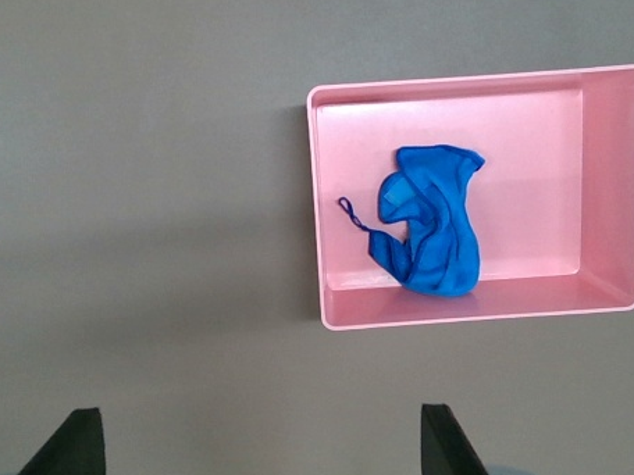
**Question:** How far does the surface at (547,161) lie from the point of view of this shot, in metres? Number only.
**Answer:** 0.618

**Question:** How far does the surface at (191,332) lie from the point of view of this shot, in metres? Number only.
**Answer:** 0.652

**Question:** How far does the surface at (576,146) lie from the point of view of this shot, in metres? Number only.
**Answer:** 0.615

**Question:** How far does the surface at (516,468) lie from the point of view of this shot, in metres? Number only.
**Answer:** 0.696

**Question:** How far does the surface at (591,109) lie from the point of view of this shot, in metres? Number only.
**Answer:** 0.592

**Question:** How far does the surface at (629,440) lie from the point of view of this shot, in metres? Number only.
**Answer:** 0.691

